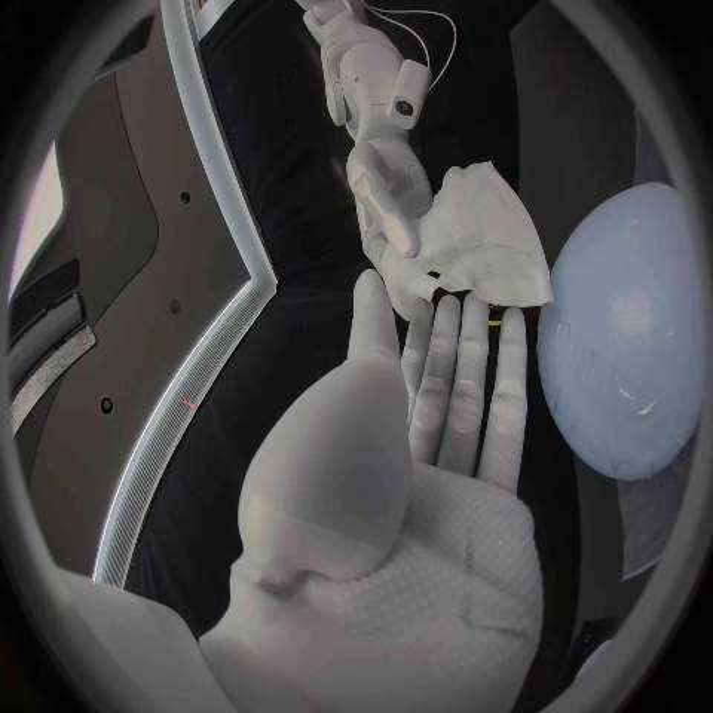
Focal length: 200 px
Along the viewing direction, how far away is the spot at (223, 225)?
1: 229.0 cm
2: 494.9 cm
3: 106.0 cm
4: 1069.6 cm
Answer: 3
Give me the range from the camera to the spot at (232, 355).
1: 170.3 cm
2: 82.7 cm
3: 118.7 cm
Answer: 3
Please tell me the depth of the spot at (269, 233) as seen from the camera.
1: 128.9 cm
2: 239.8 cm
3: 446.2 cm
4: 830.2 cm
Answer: 1
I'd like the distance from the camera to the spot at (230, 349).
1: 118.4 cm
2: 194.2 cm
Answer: 1
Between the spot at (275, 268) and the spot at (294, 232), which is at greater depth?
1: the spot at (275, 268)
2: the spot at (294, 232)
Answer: 1
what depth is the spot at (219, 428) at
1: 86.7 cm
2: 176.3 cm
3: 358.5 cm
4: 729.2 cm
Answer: 1
